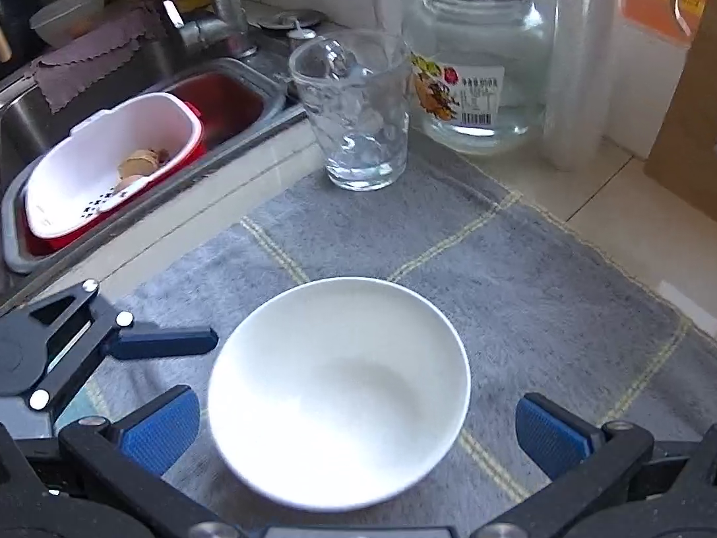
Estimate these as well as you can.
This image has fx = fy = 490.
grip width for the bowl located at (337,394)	11.4 centimetres.
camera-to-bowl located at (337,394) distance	25.4 centimetres.
